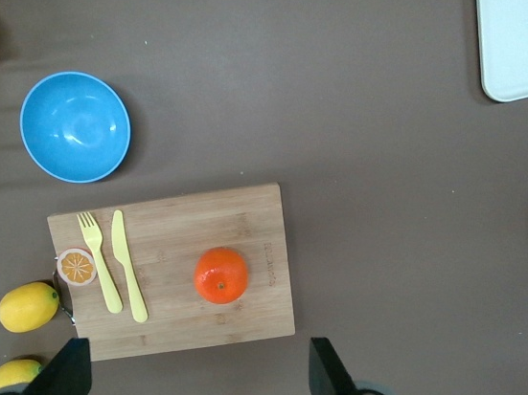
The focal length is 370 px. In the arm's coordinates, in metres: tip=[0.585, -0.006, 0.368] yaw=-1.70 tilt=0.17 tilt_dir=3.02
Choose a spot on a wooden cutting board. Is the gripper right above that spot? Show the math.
Wooden cutting board: at (193, 321)
Going straight down, the gripper lands at: (216, 182)
Error right in the picture ~ -0.041 m
Error up in the picture ~ -0.209 m
Picture right, in the arm's axes = (cos(yaw), sin(yaw)) = (cos(-1.70), sin(-1.70)) = (-0.129, -0.992)
Picture up, in the arm's axes = (-sin(yaw), cos(yaw)) = (0.992, -0.129)
Move = error right * picture right + error up * picture up = -0.041 * (-0.129, -0.992) + (-0.209) * (0.992, -0.129) = (-0.202, 0.068) m
Target = tip + move = (0.585, -0.006) + (-0.202, 0.068) = (0.383, 0.062) m
Distance to move = sqrt((-0.202)**2 + 0.068**2) = 0.213 m
Lined up (within 0.02 m)? 0.213 >= 0.02, so no
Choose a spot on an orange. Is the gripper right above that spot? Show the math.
Orange: at (221, 275)
Going straight down, the gripper lands at: (216, 182)
Error right in the picture ~ 0.005 m
Error up in the picture ~ -0.109 m
Picture right, in the arm's axes = (cos(yaw), sin(yaw)) = (cos(-1.70), sin(-1.70)) = (-0.129, -0.992)
Picture up, in the arm's axes = (-sin(yaw), cos(yaw)) = (0.992, -0.129)
Move = error right * picture right + error up * picture up = 0.005 * (-0.129, -0.992) + (-0.109) * (0.992, -0.129) = (-0.109, 0.009) m
Target = tip + move = (0.585, -0.006) + (-0.109, 0.009) = (0.476, 0.003) m
Distance to move = sqrt((-0.109)**2 + 0.009**2) = 0.109 m
Lined up (within 0.02 m)? 0.109 >= 0.02, so no
